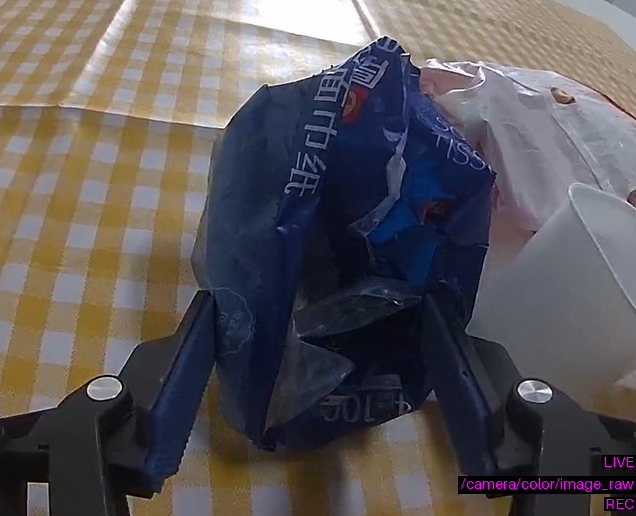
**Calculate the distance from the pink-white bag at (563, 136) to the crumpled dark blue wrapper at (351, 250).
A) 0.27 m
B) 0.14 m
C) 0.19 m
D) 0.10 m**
B) 0.14 m

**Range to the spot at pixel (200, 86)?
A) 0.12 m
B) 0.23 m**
B) 0.23 m

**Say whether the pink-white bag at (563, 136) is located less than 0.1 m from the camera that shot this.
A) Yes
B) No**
B) No

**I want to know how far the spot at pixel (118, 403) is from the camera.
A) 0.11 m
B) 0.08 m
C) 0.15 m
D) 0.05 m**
B) 0.08 m

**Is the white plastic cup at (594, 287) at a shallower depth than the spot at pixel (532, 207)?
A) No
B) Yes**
B) Yes

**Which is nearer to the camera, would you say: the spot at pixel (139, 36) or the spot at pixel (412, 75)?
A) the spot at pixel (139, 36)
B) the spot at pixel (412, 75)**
B) the spot at pixel (412, 75)

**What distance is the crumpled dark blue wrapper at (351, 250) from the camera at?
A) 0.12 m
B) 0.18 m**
A) 0.12 m

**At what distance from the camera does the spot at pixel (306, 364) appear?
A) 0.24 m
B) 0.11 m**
B) 0.11 m

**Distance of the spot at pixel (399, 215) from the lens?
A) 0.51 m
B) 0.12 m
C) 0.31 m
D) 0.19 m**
B) 0.12 m

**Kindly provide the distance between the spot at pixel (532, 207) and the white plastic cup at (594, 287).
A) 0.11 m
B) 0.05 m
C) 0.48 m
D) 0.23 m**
B) 0.05 m

